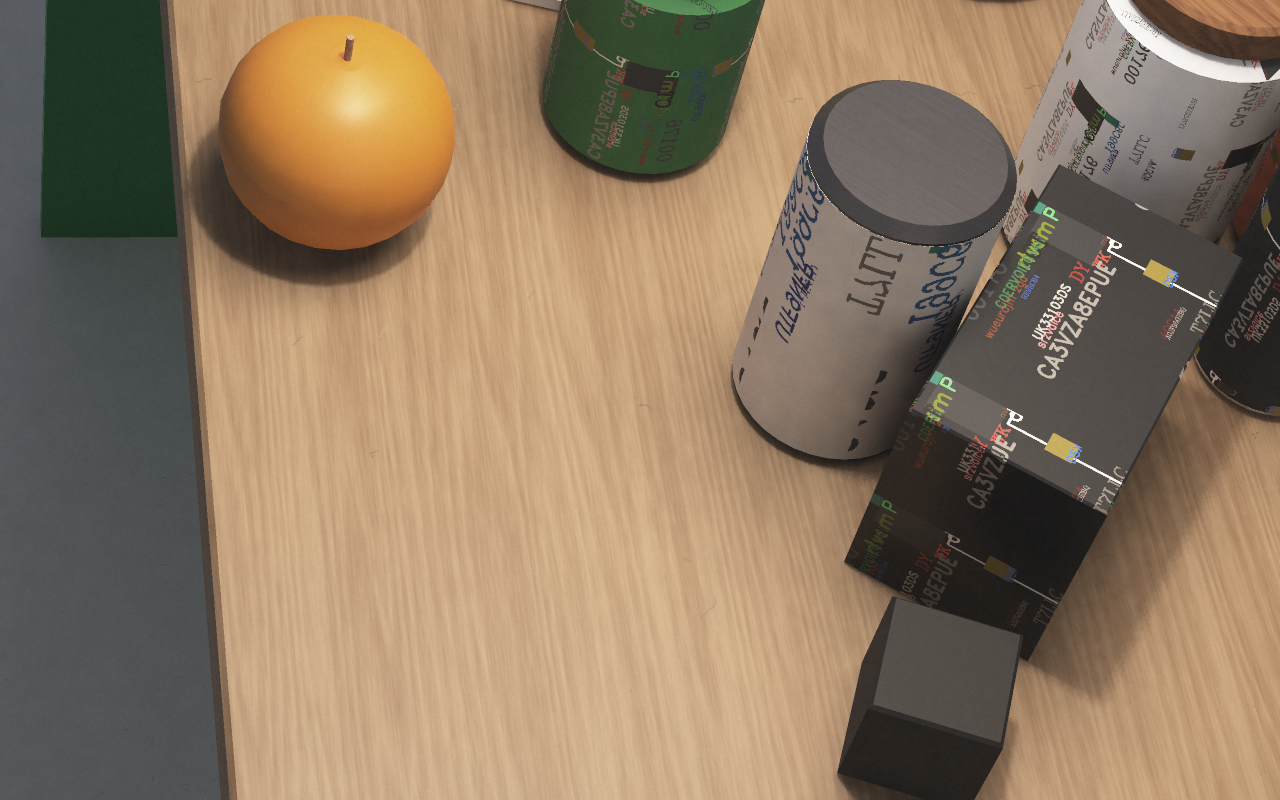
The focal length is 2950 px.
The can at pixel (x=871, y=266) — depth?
About 894 mm
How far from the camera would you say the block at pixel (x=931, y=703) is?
About 878 mm
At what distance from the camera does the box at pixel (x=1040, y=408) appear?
About 896 mm
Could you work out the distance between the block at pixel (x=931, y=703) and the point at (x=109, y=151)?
About 1250 mm
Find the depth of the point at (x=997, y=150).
About 906 mm
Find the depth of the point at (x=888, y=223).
About 882 mm
